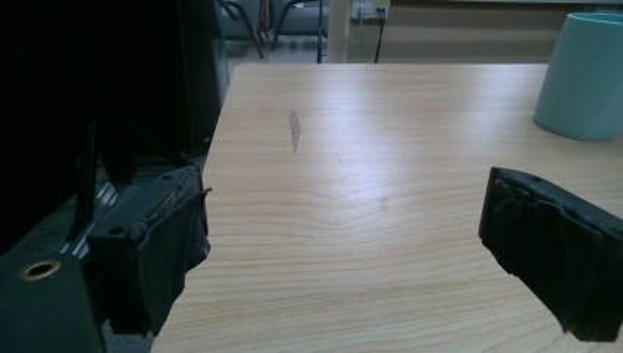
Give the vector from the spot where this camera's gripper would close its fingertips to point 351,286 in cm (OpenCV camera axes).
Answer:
(1.0, 4.6, 4.4)

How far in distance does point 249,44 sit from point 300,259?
358.7cm

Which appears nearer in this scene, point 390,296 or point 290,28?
point 390,296

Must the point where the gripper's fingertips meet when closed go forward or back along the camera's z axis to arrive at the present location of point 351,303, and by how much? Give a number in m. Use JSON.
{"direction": "forward", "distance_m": 0.036}

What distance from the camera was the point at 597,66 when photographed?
270mm

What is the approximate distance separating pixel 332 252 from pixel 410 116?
21.5cm

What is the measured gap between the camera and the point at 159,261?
0.229 feet

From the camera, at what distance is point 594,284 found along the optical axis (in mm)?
65

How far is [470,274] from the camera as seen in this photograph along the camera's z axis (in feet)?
0.542

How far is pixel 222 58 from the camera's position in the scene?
1.596 m

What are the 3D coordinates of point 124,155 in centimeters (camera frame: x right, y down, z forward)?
(-82.0, -9.5, 138.7)

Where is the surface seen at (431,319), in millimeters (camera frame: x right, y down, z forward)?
(54, 65, 143)

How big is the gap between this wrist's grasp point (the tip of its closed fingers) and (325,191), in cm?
10.8

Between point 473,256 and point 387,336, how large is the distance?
74 mm

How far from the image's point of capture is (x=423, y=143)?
287 millimetres

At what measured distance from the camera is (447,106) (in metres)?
0.367

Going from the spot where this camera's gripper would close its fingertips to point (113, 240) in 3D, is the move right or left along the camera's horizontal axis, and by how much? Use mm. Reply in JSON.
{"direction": "left", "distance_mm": 47}

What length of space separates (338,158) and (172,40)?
49.11 inches

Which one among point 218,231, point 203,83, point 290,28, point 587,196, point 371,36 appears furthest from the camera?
point 290,28

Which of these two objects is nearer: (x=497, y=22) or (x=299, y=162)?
(x=299, y=162)

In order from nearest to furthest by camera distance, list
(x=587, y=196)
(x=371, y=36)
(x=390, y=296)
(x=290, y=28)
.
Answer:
1. (x=390, y=296)
2. (x=587, y=196)
3. (x=371, y=36)
4. (x=290, y=28)

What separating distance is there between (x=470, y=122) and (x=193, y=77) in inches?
51.21

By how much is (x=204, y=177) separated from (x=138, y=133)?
1.260m

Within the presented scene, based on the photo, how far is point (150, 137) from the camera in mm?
1377

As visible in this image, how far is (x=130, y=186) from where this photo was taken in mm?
1423

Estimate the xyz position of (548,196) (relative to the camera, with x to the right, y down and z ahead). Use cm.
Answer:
(5.7, 0.5, 7.6)

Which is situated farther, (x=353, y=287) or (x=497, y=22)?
(x=497, y=22)
